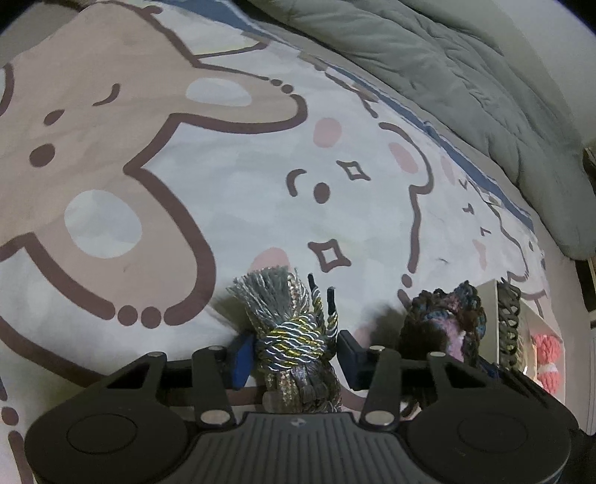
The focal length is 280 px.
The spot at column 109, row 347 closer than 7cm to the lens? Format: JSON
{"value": false}
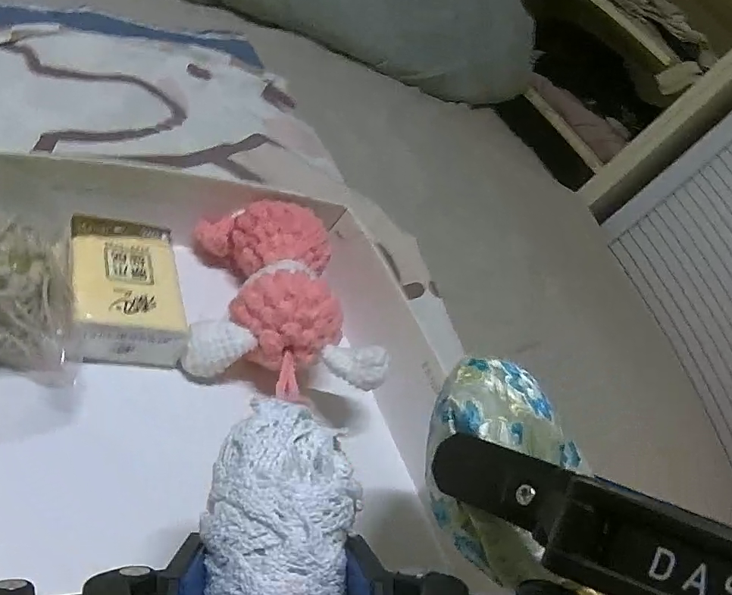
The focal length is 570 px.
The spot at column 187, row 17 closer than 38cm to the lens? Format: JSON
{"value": false}
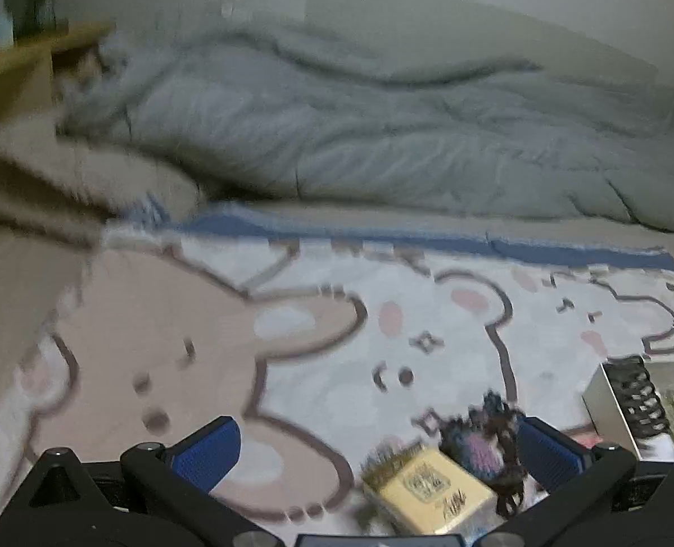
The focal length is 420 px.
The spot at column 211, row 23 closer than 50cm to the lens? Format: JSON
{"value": false}
